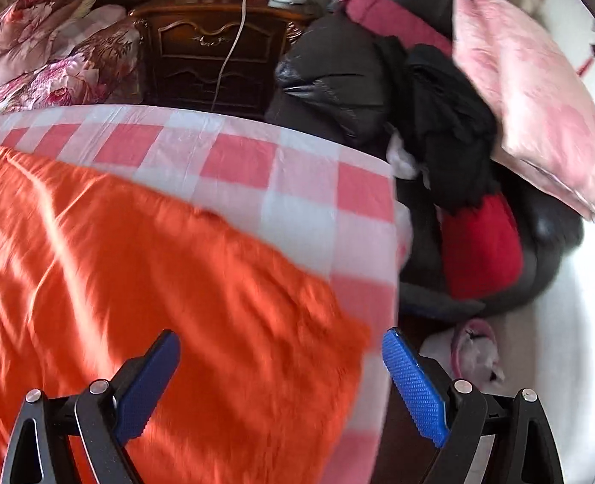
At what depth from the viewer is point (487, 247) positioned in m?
0.362

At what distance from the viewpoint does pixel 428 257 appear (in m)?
0.451

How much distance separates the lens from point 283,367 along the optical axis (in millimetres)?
138

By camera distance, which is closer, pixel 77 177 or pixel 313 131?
pixel 77 177

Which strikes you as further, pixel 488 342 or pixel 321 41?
pixel 488 342

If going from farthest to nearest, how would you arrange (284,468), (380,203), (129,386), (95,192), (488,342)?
1. (488,342)
2. (380,203)
3. (95,192)
4. (284,468)
5. (129,386)

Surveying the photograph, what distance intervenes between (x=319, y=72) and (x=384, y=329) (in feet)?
1.216

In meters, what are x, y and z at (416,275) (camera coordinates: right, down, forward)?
(0.250, 0.066, 0.512)

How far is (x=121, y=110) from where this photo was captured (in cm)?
21.7

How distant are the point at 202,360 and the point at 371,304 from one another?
4.71 inches

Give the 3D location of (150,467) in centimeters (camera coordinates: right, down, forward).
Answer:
(-8.2, 12.7, 9.1)

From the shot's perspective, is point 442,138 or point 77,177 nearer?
point 77,177

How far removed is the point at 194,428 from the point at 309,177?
20.1cm

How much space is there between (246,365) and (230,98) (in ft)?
2.970

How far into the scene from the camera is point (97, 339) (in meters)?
0.112

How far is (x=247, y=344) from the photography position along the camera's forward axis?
0.456 feet

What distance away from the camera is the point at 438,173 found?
0.377 meters

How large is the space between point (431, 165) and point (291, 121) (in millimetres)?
232

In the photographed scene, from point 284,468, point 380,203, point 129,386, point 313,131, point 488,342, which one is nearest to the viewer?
point 129,386

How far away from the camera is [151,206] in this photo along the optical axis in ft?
0.544

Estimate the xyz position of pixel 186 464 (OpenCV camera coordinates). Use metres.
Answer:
(-0.060, 0.121, 0.098)

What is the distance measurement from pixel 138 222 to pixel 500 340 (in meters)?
0.999

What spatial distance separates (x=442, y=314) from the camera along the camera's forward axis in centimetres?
69.9
